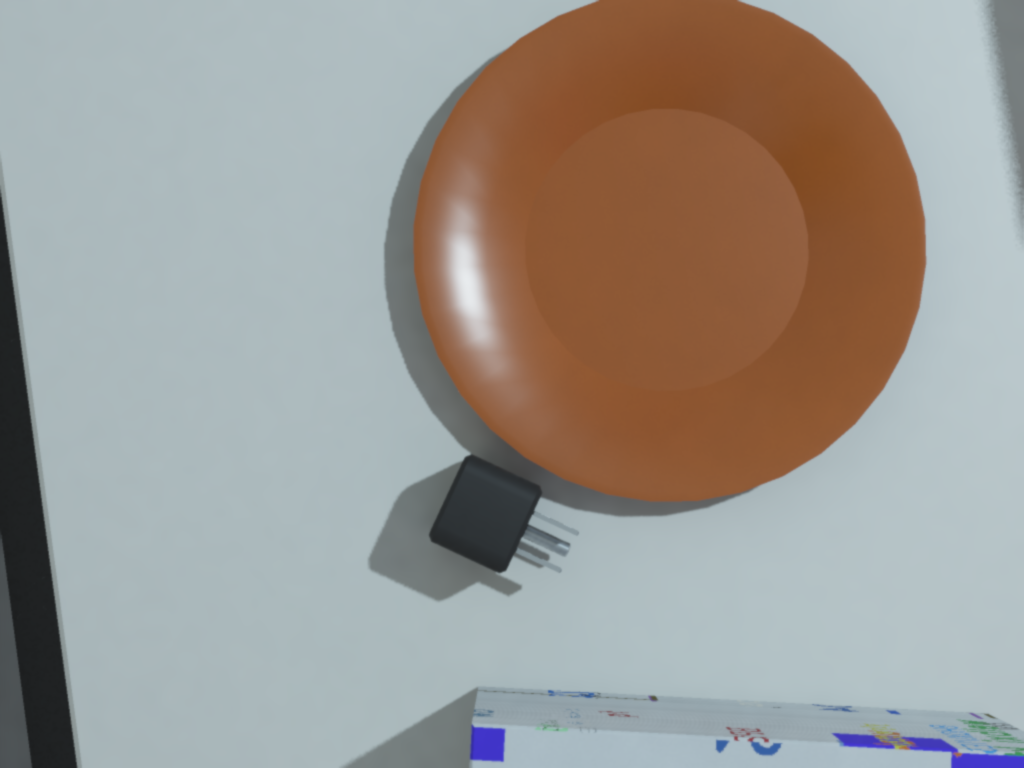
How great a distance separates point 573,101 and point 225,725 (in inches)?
9.08

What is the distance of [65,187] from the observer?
0.635 metres

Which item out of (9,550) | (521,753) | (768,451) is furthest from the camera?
(9,550)

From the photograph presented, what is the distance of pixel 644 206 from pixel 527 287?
4.6cm

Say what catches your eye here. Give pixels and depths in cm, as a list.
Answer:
- plug (493, 517): 59.4 cm

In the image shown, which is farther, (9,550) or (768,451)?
(9,550)

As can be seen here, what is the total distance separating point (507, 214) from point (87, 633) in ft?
0.629

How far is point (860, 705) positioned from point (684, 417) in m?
0.109

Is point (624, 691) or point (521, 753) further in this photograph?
point (624, 691)

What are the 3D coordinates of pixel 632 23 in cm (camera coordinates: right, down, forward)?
(3.9, -11.6, 62.3)

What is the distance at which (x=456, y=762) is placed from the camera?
626mm

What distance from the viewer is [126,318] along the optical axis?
633mm

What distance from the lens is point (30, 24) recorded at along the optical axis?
2.093ft

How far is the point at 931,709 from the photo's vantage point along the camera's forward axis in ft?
2.056

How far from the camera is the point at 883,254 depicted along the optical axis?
62.0cm

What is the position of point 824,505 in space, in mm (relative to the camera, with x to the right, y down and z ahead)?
(101, 39, 630)

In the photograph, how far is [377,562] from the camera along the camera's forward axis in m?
0.629

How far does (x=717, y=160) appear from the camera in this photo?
631mm
